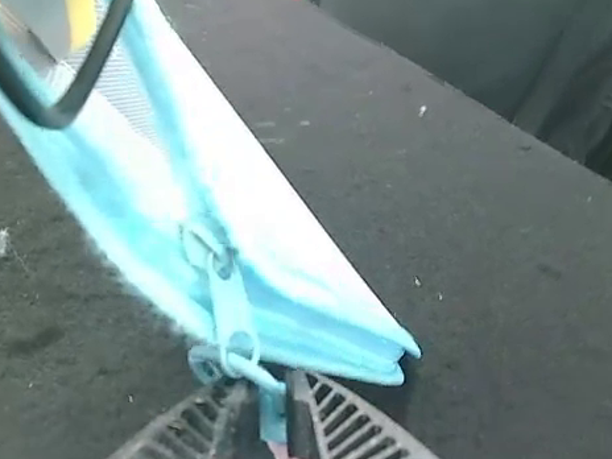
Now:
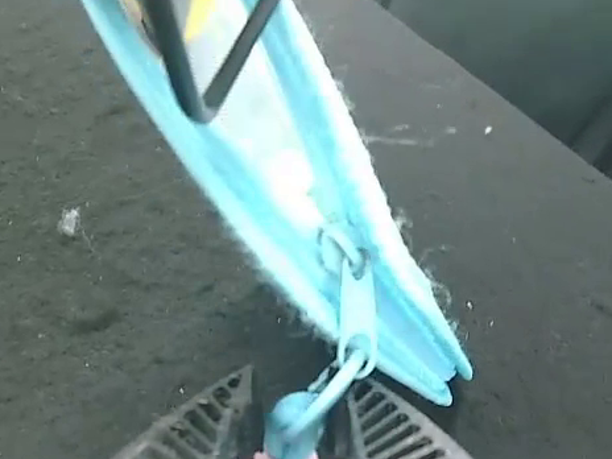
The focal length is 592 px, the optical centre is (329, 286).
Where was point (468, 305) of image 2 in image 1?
[416, 282]
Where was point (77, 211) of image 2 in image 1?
[6, 232]
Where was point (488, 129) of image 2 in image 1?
[423, 109]
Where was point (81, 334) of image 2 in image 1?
[20, 354]
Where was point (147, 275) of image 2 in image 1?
[84, 287]
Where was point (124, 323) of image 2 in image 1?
[65, 339]
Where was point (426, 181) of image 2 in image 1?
[364, 165]
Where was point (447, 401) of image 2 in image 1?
[399, 380]
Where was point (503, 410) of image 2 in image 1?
[458, 380]
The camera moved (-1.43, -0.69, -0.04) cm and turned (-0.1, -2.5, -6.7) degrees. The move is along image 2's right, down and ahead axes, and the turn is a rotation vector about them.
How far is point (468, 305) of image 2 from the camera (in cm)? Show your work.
Match in image 1: (416, 282)
Lens distortion: small
Corrected for the turn = (416, 282) rotated by (0.1, 2.5, 6.7) degrees = (442, 293)
Parallax in x = 442 − 468 = -26 px
Pixels from centre = 442 − 329 = 113 px
Depth = (focal length × move right − pixels from centre × move ahead) ÷ parallax = (592 × (-1.43) − 113 × (-0.04)) ÷ (-26) = (-846.56 − (-4.52)) ÷ (-26) = -842.04 ÷ (-26) = 32.4 cm
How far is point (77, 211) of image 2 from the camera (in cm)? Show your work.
Match in image 1: (6, 232)
Lens distortion: small
Corrected for the turn = (6, 232) rotated by (0.1, 2.5, 6.7) degrees = (47, 197)
Parallax in x = 47 − 77 = -30 px
Pixels from centre = 47 − 329 = -282 px
Depth = (focal length × move right − pixels from centre × move ahead) ÷ parallax = (592 × (-1.43) − (-282) × (-0.04)) ÷ (-30) = (-846.56 − 11.28) ÷ (-30) = -857.84 ÷ (-30) = 28.6 cm
